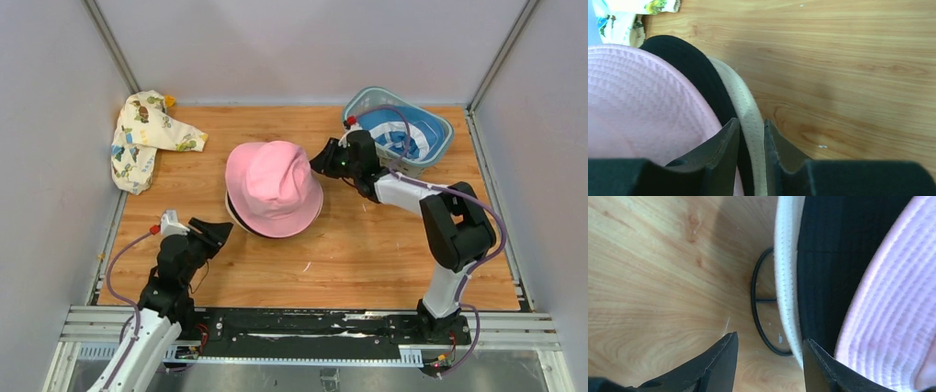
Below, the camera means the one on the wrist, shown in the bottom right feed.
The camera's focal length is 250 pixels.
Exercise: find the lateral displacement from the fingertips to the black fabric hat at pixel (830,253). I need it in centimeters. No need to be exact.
4 centimeters right.
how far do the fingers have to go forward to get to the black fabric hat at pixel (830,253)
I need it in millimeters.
56 millimeters.
